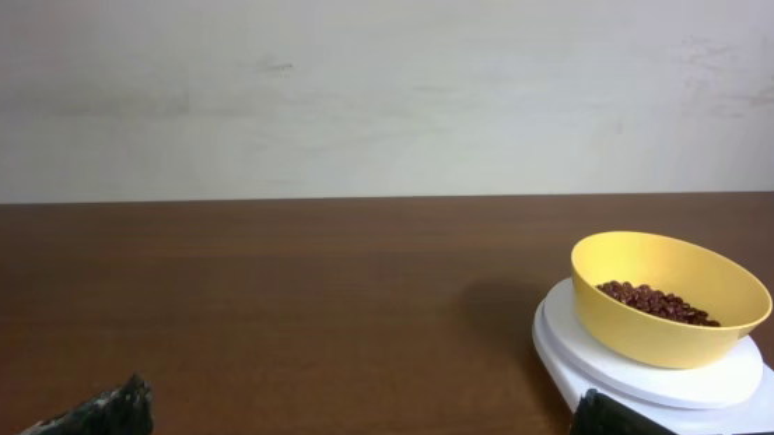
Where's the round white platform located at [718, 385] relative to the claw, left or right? It's right for the round white platform located at [718, 385].
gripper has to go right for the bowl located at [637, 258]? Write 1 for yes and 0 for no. 1
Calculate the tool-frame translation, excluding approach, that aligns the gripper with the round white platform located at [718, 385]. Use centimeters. In the gripper's own frame, pointing the fingers straight at the round white platform located at [718, 385] calls for a shift of 22.3 centimeters right and 13.0 centimeters down.
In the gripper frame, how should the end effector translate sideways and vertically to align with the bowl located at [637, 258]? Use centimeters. The sideways and vertical offset from the gripper's axis to the bowl located at [637, 258] is 21.5 centimeters right and 9.1 centimeters down.
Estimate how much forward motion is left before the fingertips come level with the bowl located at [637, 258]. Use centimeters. 25.3 centimeters forward.
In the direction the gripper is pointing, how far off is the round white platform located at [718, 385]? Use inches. It's 5.9 inches.
